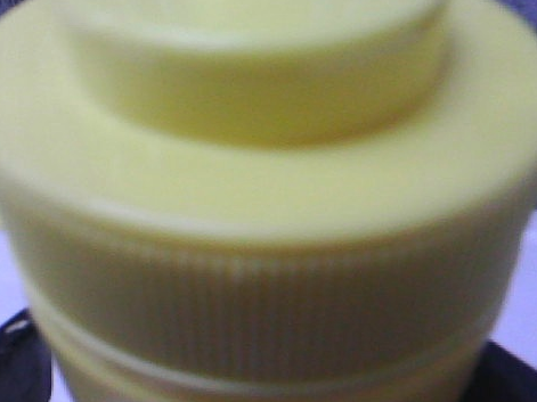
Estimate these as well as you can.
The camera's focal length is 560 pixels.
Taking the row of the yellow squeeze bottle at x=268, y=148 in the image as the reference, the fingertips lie below it.
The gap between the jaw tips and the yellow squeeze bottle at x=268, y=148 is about 8 centimeters.
